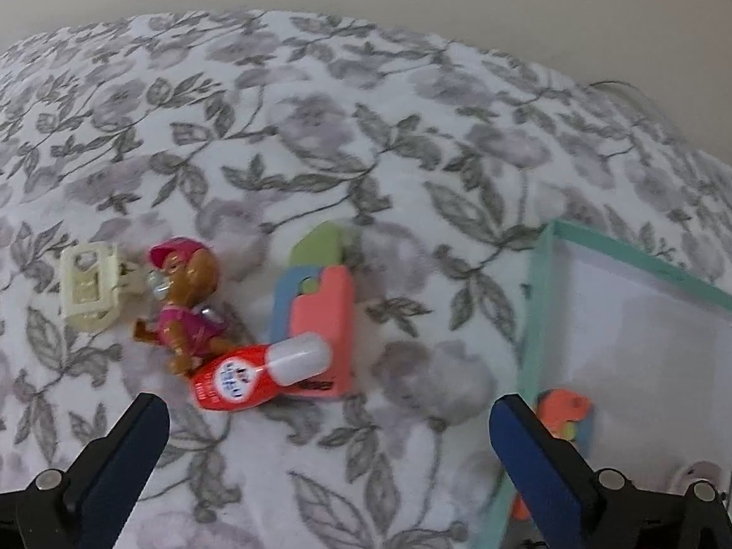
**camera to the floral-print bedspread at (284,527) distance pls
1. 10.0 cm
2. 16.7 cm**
2

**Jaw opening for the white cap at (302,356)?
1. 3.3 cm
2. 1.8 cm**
2

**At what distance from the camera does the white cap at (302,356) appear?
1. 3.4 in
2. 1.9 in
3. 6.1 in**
3

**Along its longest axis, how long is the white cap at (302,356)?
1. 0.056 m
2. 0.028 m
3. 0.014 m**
2

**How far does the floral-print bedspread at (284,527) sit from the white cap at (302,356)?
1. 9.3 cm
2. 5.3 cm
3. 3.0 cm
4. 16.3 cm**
1

